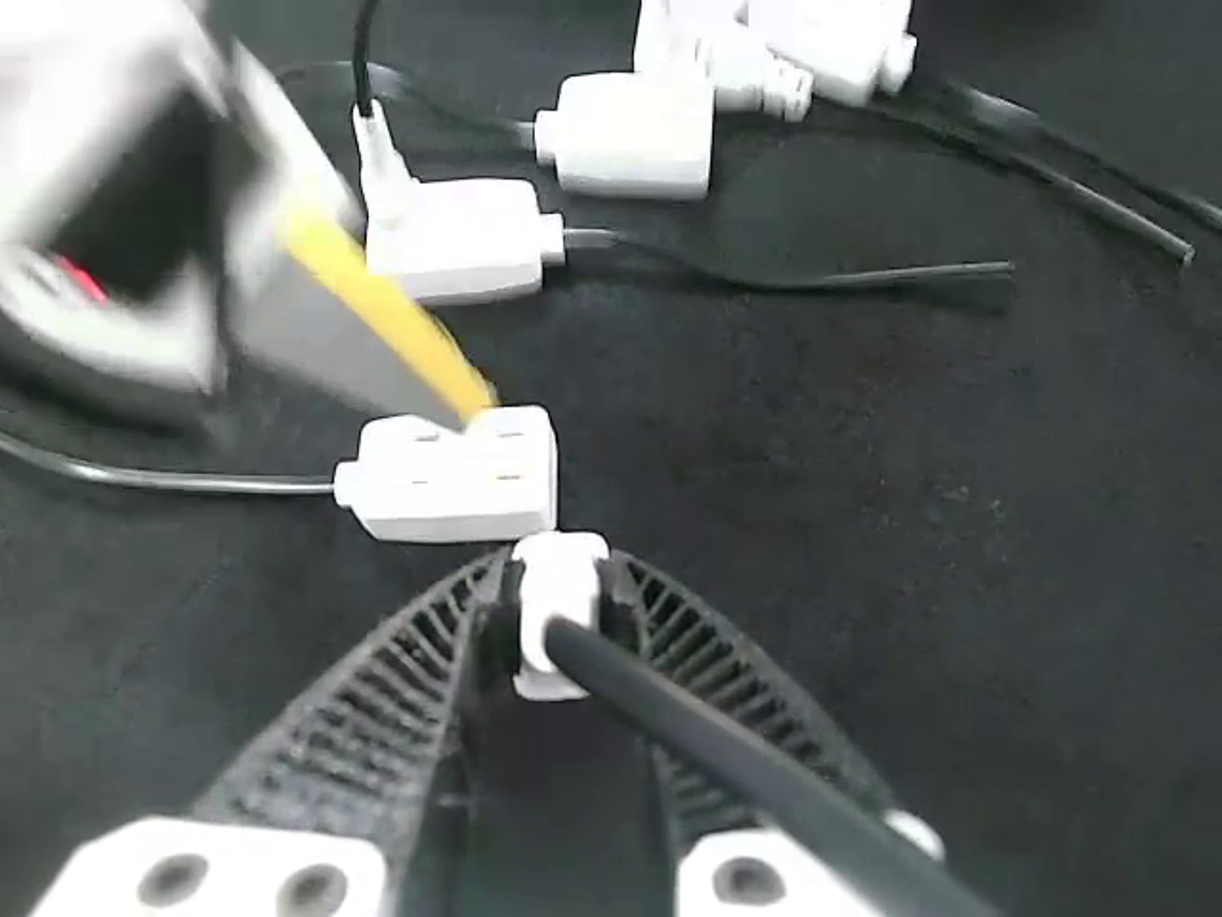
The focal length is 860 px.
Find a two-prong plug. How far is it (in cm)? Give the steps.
Position in the image: (558, 583)
Opposite edges: (520, 616), (598, 616)
Size in the image = 598 - 520 = 78 px
Real size ≈ 1.1 cm
Distance from the camera = focal length * real size / size in the image = 860 * 1.1 / 78 = 12.1 cm
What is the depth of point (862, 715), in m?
0.199
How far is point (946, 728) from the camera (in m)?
0.197
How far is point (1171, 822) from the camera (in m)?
0.186
